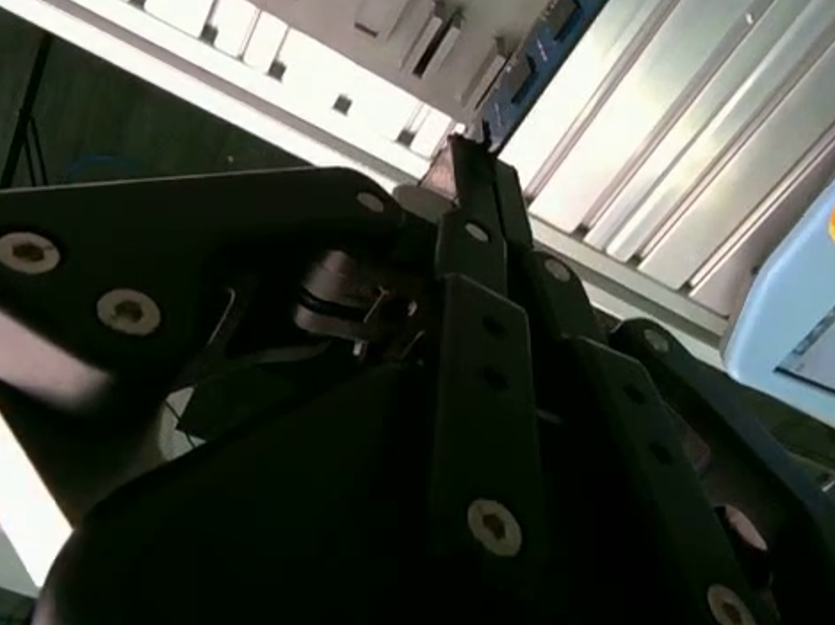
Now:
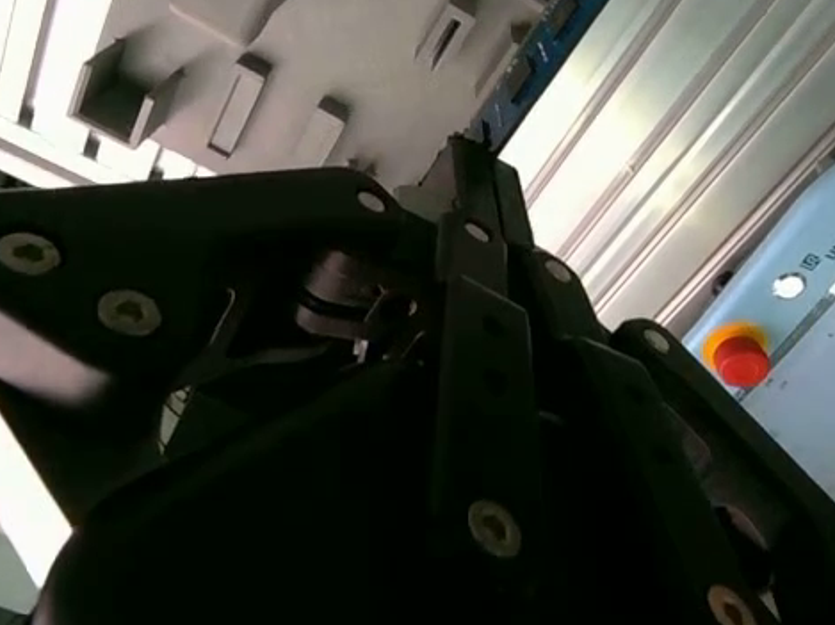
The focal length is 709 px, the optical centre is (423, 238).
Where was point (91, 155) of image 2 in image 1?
[138, 5]
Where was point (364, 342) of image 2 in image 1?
moved
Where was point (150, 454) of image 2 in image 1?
on the gripper
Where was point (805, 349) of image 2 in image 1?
out of view
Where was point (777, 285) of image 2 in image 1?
out of view
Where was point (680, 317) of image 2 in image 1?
[795, 196]
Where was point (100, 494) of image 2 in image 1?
on the gripper
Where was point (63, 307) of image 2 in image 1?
on the gripper
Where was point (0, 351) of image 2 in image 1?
on the gripper
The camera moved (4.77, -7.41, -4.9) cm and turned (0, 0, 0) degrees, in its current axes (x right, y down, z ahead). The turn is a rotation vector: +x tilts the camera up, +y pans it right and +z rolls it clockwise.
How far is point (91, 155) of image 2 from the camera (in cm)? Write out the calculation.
Match in image 1: (138, 5)
Lens distortion: small
Corrected for the turn = (138, 5) rotated by (0, 0, 0) degrees = (138, 5)
Parallax in y = 5 - 155 = -150 px
Pixels from centre = 5 - 238 = -233 px
Depth = (focal length · move down - pixels from centre · move ahead) / parallax = (709 · (-7.41) - (-233) · (-4.9)) / (-150) = (-5253.69 - 1141.7) / (-150) = -6395.39 / (-150) = 42.6 cm
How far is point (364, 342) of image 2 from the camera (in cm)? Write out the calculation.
Match in image 1: it moved, so can't triangulate
Estimated depth ≈ 11.6 cm
